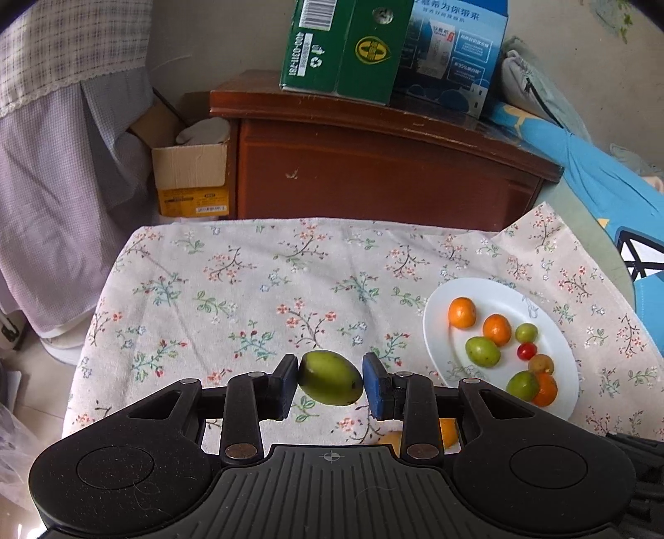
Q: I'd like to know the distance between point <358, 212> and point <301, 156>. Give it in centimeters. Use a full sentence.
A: distance from point <358, 212> to point <301, 156> is roughly 10.9 centimeters
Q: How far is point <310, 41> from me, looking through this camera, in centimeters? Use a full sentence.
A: From the lens, point <310, 41> is about 23.1 centimeters away.
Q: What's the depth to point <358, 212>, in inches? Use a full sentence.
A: Seen from the camera, point <358, 212> lies at a depth of 15.5 inches.
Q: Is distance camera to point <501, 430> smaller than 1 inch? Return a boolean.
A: false
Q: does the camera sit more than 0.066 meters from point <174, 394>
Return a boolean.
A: true
